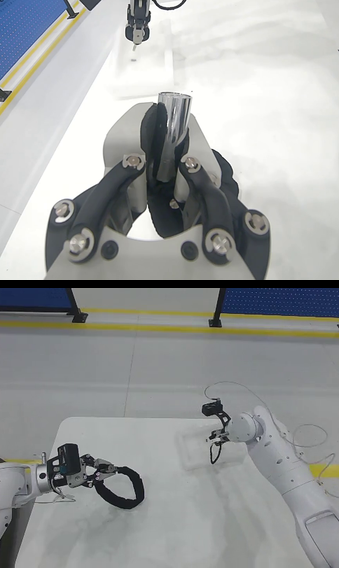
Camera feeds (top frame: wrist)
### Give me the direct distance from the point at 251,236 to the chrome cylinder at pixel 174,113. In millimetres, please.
62 millimetres

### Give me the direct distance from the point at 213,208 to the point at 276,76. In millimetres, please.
423 millimetres

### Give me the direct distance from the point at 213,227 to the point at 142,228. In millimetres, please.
271 millimetres

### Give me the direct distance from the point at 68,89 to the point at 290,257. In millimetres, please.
1743 millimetres

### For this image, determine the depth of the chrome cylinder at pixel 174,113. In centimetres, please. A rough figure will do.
10 centimetres

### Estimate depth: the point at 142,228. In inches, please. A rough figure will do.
12 inches

